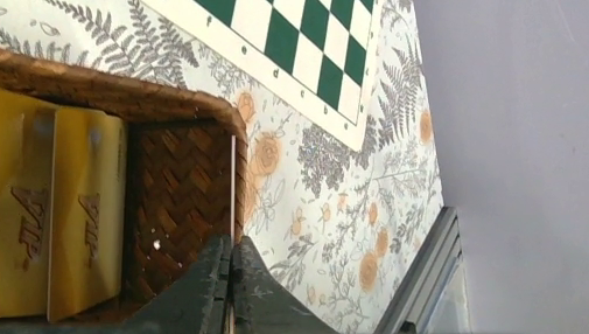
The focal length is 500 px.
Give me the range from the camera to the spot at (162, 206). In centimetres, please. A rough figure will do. about 22 centimetres
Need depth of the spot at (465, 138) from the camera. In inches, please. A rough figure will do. about 26 inches
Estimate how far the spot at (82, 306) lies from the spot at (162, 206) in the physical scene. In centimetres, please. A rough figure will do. about 5 centimetres
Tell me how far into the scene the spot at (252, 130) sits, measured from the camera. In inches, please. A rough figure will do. about 13 inches
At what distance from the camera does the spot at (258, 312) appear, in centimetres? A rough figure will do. about 9 centimetres
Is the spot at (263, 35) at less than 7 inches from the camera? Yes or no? no
